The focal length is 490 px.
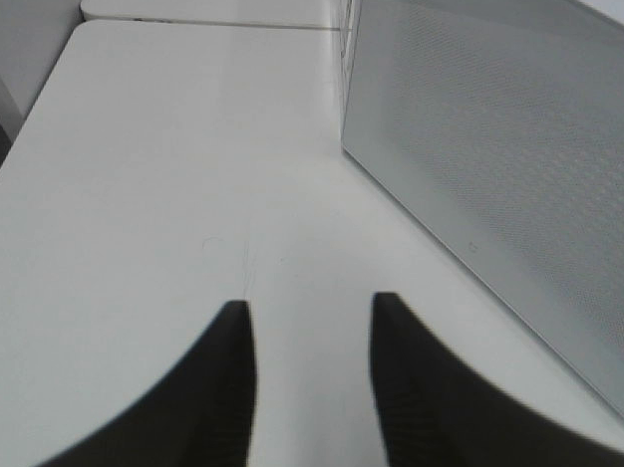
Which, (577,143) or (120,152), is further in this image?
(120,152)

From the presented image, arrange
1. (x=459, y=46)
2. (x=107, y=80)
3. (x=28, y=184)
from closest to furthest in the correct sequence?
(x=459, y=46) → (x=28, y=184) → (x=107, y=80)

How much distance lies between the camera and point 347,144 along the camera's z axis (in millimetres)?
503

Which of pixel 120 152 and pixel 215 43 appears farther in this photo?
pixel 215 43

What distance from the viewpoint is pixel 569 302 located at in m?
0.352

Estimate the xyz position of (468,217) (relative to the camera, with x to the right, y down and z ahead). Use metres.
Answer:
(0.127, -0.013, 0.400)

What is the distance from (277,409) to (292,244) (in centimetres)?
14.5

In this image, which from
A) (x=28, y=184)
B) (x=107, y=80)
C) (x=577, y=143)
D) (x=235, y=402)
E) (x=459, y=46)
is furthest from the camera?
(x=107, y=80)

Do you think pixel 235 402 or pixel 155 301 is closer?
pixel 235 402

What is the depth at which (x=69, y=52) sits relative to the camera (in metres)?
0.595

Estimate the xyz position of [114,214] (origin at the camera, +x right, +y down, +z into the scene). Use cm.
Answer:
(-18.3, -1.8, 45.8)

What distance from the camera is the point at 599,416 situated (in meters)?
0.373

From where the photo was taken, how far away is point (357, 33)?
40.8 centimetres

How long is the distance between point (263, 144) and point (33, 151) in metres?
0.231

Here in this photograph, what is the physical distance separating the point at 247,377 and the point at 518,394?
0.330 m

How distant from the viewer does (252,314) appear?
16.02 inches

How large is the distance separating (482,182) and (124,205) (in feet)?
1.048

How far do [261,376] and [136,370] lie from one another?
3.68 inches

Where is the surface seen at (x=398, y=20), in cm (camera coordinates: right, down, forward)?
(6.4, -15.8, 36.0)

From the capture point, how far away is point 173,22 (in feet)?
2.110

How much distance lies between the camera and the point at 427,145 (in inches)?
15.72

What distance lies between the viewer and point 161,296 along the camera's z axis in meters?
0.412

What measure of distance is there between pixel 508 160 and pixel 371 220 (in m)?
0.157
